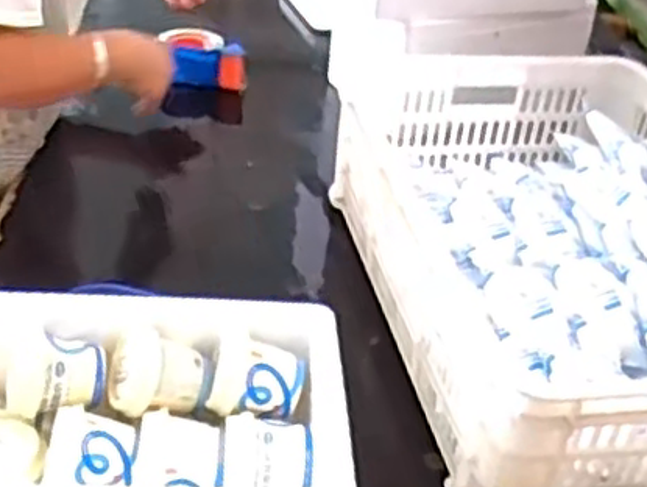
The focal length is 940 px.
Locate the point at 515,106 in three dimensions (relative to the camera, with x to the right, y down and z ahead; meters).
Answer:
(0.247, -0.175, 1.232)

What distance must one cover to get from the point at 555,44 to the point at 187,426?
0.893m

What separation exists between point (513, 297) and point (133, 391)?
0.395 meters

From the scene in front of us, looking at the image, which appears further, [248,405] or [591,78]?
[591,78]

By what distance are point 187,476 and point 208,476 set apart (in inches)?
0.62

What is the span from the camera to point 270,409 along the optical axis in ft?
2.467

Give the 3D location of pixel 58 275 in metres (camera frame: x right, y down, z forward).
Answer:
(-0.391, 0.048, 1.385)

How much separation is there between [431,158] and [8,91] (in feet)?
1.717

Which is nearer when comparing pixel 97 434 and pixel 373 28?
pixel 97 434

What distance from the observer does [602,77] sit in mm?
1184

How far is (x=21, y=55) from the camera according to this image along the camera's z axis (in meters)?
1.016

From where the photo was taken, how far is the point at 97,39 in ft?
3.486

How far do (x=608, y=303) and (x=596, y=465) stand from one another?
0.205 meters

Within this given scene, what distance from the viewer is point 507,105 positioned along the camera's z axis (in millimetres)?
1234

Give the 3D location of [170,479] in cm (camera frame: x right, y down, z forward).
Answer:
(-11.7, 18.1, 71.2)

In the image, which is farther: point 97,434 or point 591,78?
point 591,78

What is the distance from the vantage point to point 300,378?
2.515 ft

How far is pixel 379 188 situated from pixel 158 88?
32.0 centimetres

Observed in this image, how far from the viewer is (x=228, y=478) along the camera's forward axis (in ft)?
2.343

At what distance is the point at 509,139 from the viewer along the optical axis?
1240 mm

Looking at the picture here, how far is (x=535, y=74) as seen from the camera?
47.77 inches
